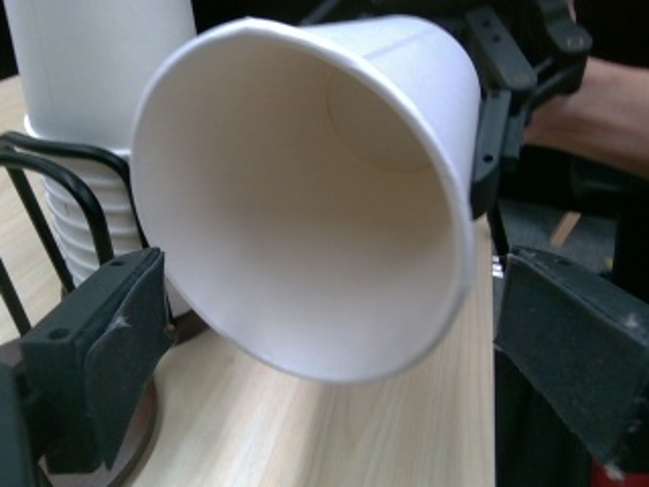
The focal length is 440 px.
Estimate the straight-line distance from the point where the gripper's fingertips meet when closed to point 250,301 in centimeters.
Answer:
2.8

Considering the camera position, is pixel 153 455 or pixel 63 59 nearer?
pixel 63 59

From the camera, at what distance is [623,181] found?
14.73 inches

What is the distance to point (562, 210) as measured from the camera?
4.773 feet

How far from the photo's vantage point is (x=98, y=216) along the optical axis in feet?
0.53

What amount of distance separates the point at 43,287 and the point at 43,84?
16.1 cm

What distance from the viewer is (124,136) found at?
18.0cm

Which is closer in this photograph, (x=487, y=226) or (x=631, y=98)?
(x=631, y=98)

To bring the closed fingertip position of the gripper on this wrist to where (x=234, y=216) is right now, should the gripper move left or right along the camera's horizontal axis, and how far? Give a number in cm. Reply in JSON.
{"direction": "left", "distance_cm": 2.8}

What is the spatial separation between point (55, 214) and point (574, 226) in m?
1.63

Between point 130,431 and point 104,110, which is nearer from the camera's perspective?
point 104,110

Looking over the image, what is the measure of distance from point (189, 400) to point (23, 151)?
0.482ft

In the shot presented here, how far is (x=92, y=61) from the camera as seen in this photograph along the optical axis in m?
0.16

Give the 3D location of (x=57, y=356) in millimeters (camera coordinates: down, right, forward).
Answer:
(16, -38, 59)

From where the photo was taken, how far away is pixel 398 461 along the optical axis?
0.736 feet

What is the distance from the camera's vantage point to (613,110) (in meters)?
0.28

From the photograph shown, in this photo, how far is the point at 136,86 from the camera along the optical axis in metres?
0.17

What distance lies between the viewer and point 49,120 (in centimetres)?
17.6

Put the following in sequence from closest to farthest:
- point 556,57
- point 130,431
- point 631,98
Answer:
1. point 556,57
2. point 130,431
3. point 631,98

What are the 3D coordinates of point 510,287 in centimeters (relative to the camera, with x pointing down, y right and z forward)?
(0.8, 3.6, 8.8)

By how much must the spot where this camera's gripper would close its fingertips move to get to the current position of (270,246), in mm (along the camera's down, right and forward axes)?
(-7, -18, 24)

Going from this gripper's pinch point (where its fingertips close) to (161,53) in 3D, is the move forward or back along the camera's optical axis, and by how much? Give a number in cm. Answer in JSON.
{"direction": "forward", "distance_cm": 6.1}

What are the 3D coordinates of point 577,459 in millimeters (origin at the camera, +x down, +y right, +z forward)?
(132, 153, 279)

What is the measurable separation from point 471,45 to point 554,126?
147 mm

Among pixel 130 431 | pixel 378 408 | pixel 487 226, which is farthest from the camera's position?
pixel 487 226

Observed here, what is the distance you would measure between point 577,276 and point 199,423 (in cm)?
19.9

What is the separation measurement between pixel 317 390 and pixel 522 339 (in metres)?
0.18
